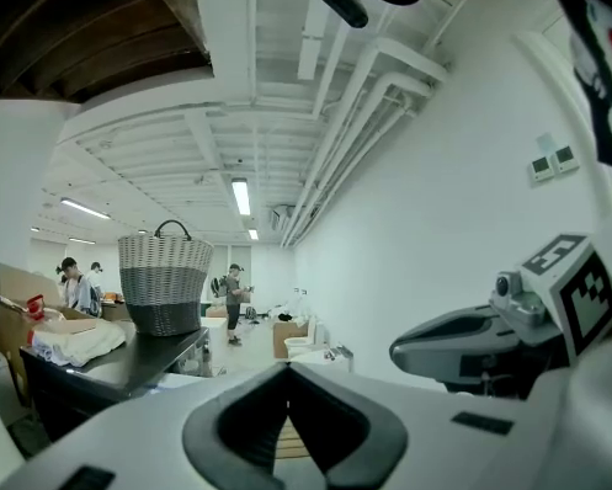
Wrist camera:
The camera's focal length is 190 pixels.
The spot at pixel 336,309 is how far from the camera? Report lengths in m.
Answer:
2.44m
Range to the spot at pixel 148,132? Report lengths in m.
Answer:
1.48m
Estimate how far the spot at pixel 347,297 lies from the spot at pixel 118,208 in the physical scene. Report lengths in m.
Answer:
4.85m
